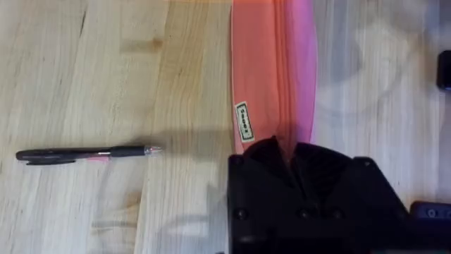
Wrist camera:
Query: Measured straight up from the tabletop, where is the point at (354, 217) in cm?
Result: 18.9cm
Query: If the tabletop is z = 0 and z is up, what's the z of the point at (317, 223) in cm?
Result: 18.8cm
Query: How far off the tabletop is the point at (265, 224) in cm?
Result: 18.5cm
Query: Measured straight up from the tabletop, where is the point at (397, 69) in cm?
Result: 0.0cm
